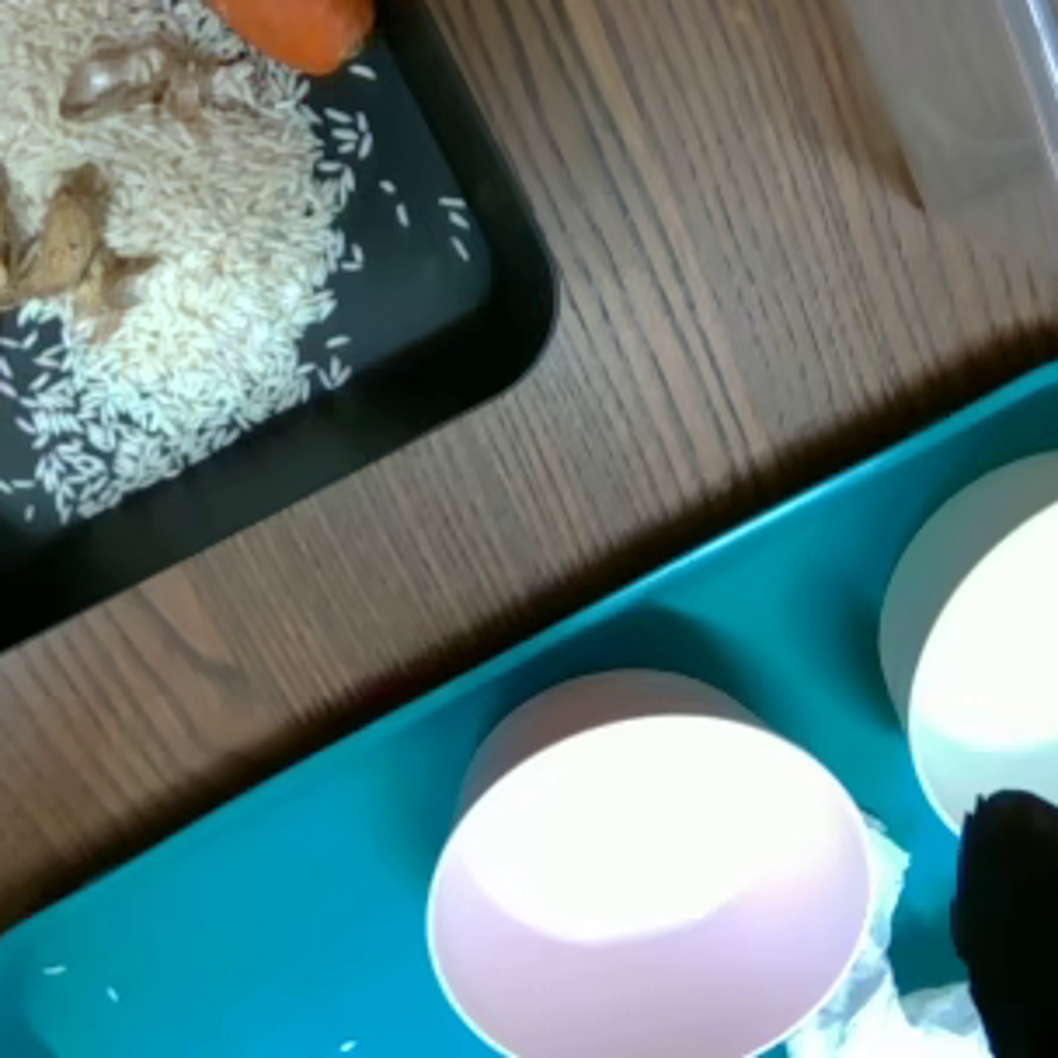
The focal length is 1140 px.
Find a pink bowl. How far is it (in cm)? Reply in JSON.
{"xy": [649, 889], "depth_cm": 34.9}
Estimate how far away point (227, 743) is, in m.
0.331
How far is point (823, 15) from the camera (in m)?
0.274
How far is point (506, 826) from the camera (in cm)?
34.0
